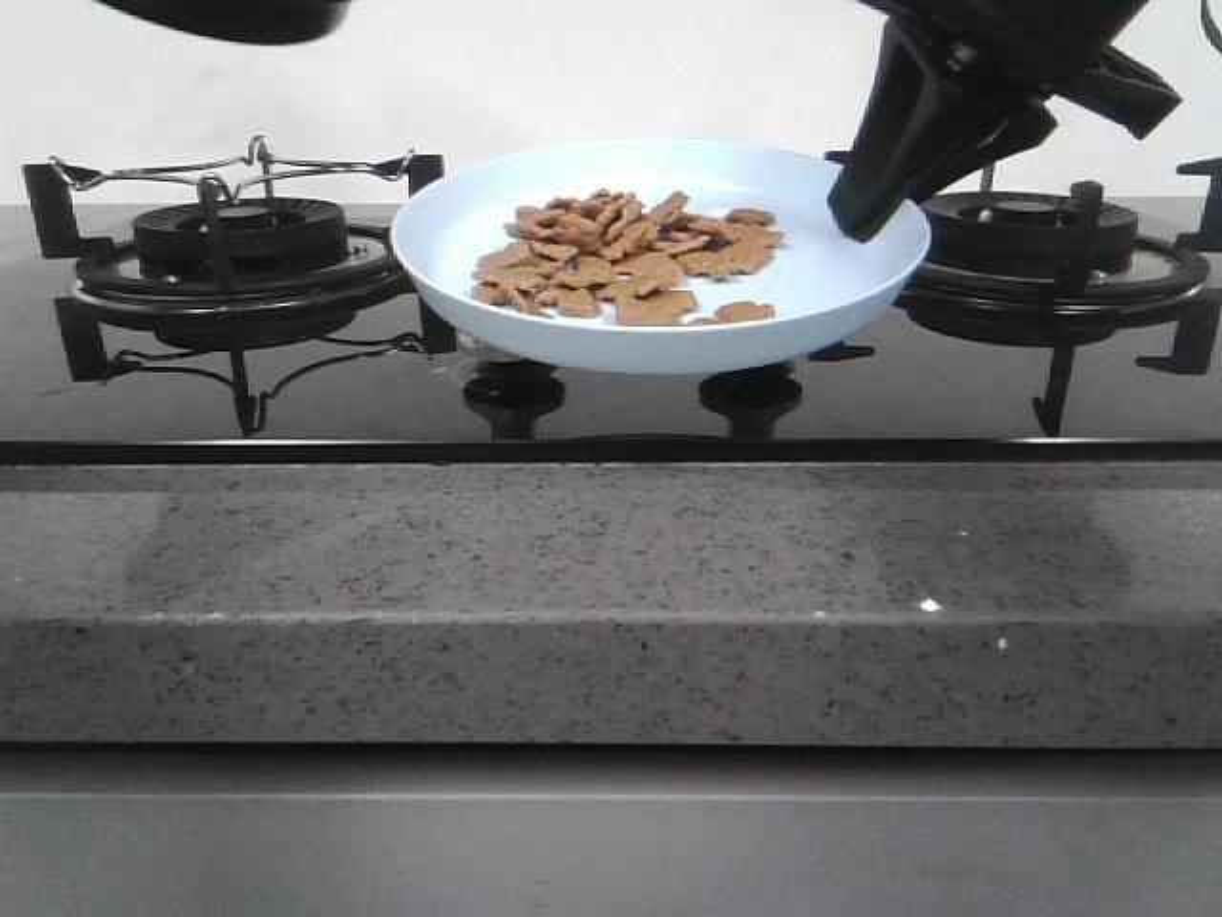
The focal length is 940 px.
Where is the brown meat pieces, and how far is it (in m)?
(625, 258), 0.328 m
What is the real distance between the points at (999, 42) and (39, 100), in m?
0.78
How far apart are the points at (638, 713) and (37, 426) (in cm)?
83.3
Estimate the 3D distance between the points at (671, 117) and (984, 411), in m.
0.40
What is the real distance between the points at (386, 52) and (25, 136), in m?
0.31
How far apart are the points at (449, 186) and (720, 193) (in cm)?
11.5
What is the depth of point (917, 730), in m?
0.24
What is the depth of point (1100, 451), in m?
0.31
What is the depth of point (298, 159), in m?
0.78
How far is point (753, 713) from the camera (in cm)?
24.2
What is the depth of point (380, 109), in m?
0.76
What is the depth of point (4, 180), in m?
0.80
